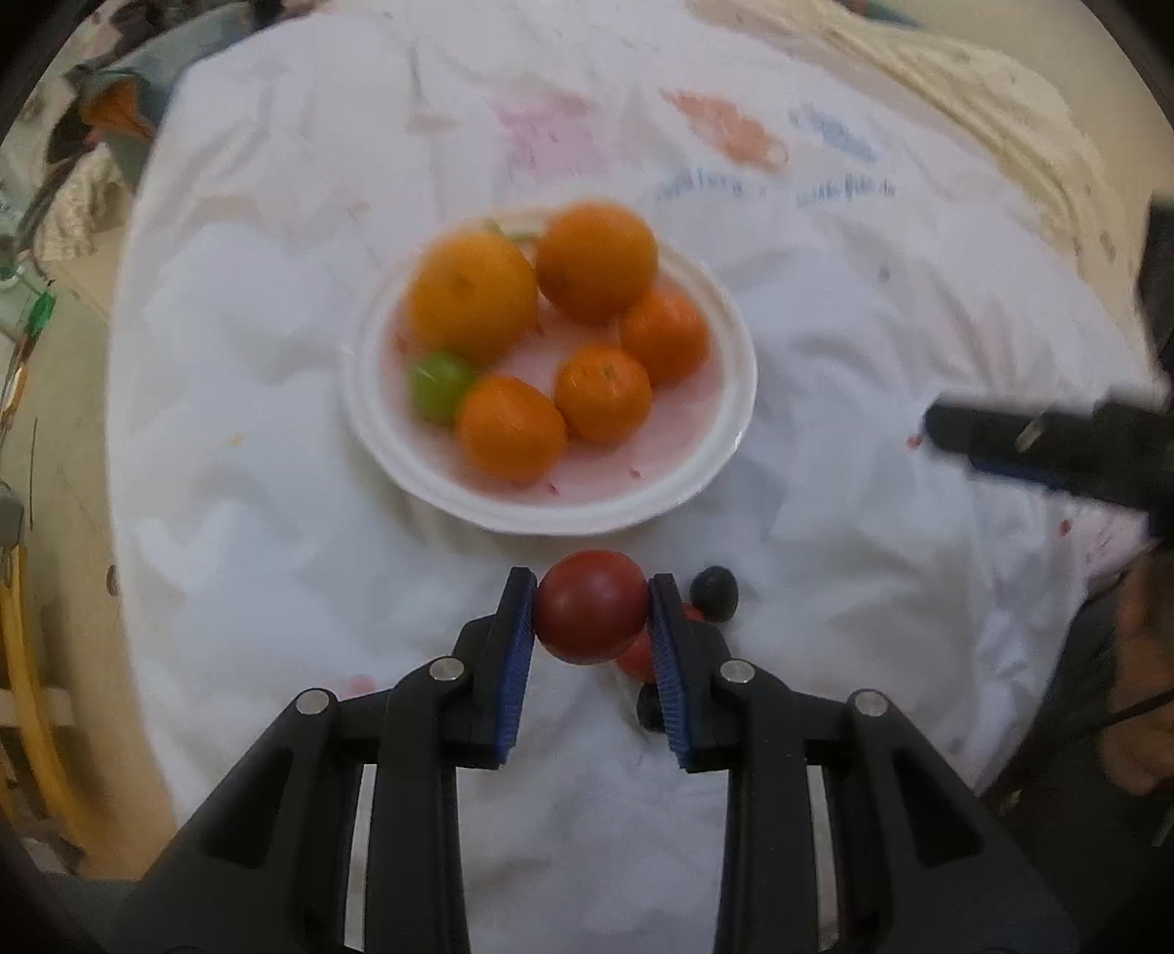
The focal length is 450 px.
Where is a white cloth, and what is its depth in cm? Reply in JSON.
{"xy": [886, 269], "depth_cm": 26.2}
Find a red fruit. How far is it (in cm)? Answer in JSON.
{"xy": [593, 597], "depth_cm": 10.6}
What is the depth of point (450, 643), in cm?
16.4
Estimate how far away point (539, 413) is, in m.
0.177
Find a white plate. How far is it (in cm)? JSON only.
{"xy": [596, 492], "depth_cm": 19.2}
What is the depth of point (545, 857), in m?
0.125
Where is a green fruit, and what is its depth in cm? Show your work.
Location: (442, 379)
Opposite edges: (421, 418), (454, 355)
Size in pixels = sqrt((454 - 421)^2 + (418 - 355)^2) = 71 px
Real size ≈ 3.1 cm
Depth = focal length * real size / size in pixels = 450 * 3.1 / 71 = 19.6 cm
